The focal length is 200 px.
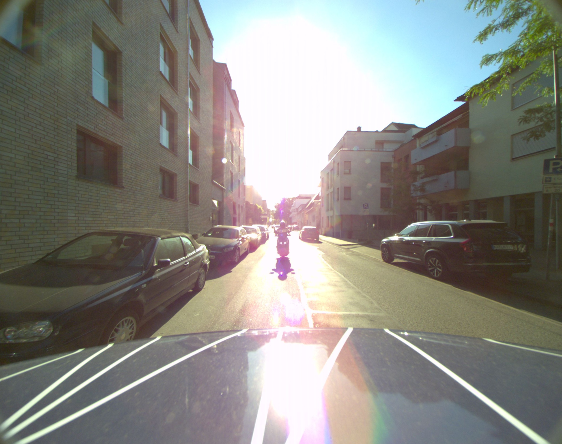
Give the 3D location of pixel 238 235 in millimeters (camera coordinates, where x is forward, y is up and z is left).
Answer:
(9058, -604, 1895)

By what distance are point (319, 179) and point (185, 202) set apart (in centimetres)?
2632

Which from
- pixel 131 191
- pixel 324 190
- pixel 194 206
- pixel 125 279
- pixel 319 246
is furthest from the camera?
pixel 324 190

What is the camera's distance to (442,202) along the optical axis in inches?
605

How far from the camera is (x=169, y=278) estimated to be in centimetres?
340

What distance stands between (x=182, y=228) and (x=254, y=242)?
423cm

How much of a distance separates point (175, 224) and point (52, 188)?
5.08 m

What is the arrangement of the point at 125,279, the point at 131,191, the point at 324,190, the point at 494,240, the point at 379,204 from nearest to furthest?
the point at 125,279, the point at 494,240, the point at 131,191, the point at 379,204, the point at 324,190

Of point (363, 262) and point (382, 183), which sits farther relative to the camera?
point (382, 183)

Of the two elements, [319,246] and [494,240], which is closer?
[494,240]

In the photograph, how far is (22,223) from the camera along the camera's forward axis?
12.9 feet

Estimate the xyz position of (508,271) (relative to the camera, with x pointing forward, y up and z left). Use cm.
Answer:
(498, -123, -560)

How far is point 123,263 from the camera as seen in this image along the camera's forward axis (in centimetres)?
287

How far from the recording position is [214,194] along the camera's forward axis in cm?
1543

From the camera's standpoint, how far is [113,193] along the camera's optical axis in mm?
6071

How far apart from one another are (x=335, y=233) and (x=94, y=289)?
24.1 meters

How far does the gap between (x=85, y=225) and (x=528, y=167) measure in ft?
60.6

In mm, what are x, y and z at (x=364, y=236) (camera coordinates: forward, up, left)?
(23315, -1695, -9525)

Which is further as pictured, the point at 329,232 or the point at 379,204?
the point at 329,232

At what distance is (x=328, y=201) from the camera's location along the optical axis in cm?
2897

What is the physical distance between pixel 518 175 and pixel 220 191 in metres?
18.5

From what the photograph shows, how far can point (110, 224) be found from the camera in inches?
233

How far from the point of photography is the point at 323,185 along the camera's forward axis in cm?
3183
